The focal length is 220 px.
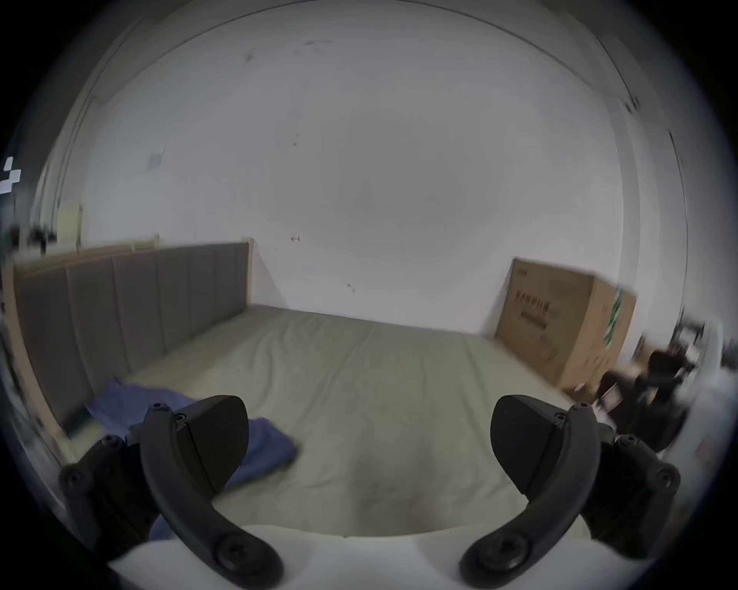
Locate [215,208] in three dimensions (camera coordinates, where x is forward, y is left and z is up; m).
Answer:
(1.047, 0.930, 0.530)

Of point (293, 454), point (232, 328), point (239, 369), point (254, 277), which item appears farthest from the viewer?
point (254, 277)

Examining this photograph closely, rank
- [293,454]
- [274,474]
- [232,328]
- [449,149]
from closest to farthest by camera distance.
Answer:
1. [274,474]
2. [293,454]
3. [232,328]
4. [449,149]

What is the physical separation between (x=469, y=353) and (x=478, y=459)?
606mm

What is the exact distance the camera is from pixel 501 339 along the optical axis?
1146mm

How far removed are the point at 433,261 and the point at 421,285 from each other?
0.14 m

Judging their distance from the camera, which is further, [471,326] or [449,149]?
[471,326]

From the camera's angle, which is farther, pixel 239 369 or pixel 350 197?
pixel 350 197

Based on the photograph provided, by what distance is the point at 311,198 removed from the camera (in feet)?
3.43

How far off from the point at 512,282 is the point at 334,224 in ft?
3.48

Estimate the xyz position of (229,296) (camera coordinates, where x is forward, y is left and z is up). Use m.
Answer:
(0.906, 0.667, -0.003)

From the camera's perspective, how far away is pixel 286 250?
1.11 metres

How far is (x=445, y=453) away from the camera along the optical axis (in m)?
0.39

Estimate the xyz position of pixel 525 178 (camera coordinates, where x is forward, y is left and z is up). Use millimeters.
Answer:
(959, -929, 702)

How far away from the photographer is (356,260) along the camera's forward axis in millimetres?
1121

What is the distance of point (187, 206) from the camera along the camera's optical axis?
1.03m

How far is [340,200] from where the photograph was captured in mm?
1049

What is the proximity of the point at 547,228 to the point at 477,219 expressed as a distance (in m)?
0.53

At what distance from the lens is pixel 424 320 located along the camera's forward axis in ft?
3.91

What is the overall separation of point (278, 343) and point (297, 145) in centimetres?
102.3

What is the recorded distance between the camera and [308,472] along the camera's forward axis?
304mm

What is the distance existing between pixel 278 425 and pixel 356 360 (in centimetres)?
38.7

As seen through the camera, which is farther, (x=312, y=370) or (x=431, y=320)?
(x=431, y=320)
